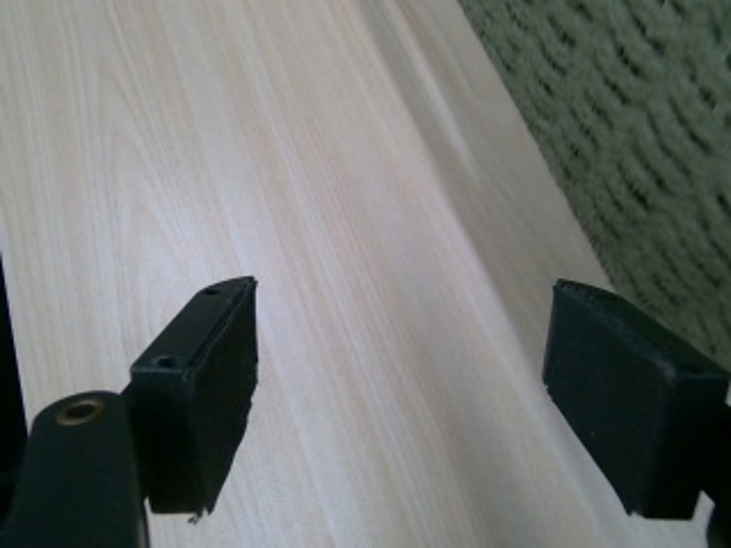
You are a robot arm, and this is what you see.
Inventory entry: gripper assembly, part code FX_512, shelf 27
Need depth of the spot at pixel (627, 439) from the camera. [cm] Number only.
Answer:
7.6
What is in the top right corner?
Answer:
It is a green, textured surface that looks like carpet or a woven mat.
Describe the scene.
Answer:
Two black gripper fingers reach in from the lower left and lower right over a pale, wood-grained surface. A textured green area, like carpet, fills the upper right. Nothing is held between the fingers.
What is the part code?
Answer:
The part code is FX_512.
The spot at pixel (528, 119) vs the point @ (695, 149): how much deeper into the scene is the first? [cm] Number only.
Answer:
8.3
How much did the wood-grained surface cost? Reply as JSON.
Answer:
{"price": null, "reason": "The price can't be told from the photo."}
